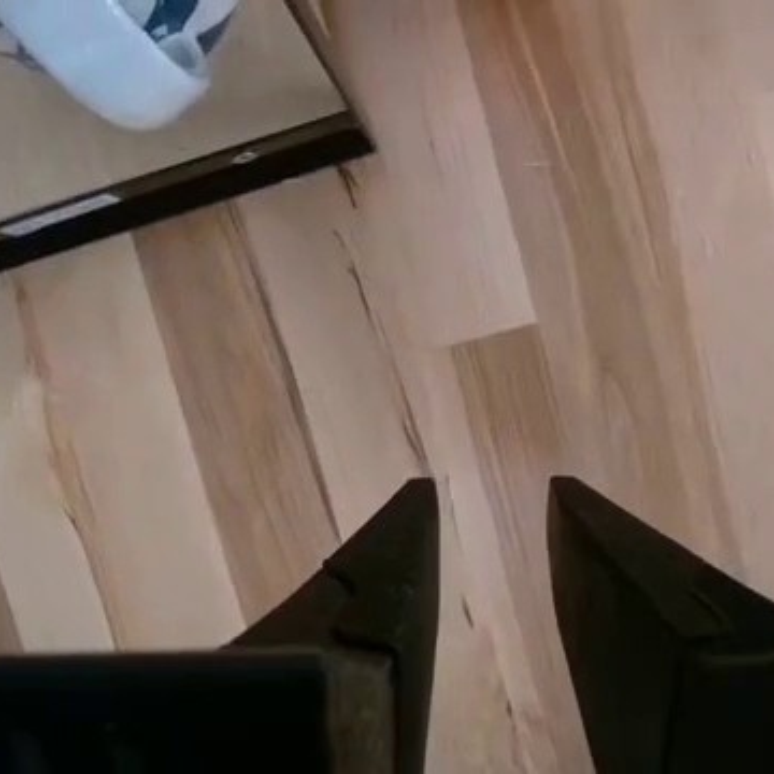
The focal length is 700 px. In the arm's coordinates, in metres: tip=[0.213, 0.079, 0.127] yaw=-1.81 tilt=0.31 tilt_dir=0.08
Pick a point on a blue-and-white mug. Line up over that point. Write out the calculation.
Blue-and-white mug: pixel (125, 50)
Where the gripper would land: (503, 417)
Gap right in the picture ≈ -0.062 m
Gap up in the picture ≈ 0.074 m
Picture right, in the arm's axes = (cos(yaw), sin(yaw)) = (cos(-1.81), sin(-1.81)) = (-0.237, -0.972)
Picture up, in the arm's axes = (-sin(yaw), cos(yaw)) = (0.972, -0.237)
Move = gap right × picture right + gap up × picture up = -0.062 × (-0.237, -0.972) + 0.074 × (0.972, -0.237) = (0.087, 0.043) m
Goal = tip + move = (0.213, 0.079) + (0.087, 0.043) = (0.300, 0.122) m
Length of the move = √(0.087² + 0.043²) = 0.097 m
Lined up before the move (within 0.02 m)? 0.097 ≥ 0.02, so no
